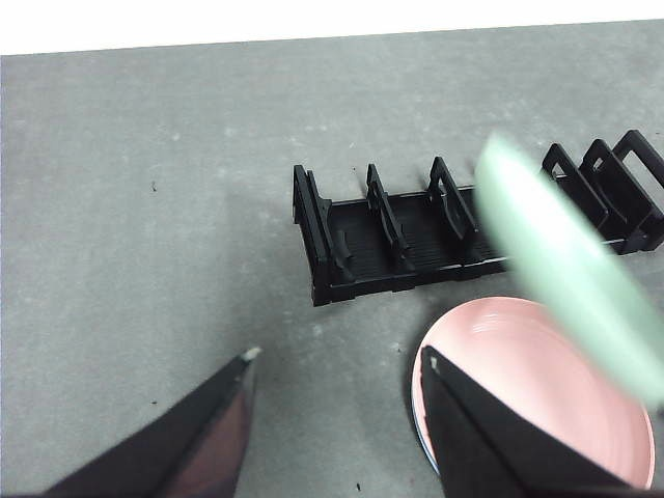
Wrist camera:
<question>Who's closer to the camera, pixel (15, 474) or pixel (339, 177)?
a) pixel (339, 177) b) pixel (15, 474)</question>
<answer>b</answer>
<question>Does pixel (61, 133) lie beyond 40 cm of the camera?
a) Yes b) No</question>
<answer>a</answer>
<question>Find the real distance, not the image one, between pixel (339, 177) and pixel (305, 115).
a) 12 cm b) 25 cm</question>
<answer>a</answer>
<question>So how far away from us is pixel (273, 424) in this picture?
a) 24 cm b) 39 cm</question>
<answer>b</answer>
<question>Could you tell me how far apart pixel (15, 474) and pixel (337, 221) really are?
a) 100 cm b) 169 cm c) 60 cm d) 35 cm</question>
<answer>d</answer>
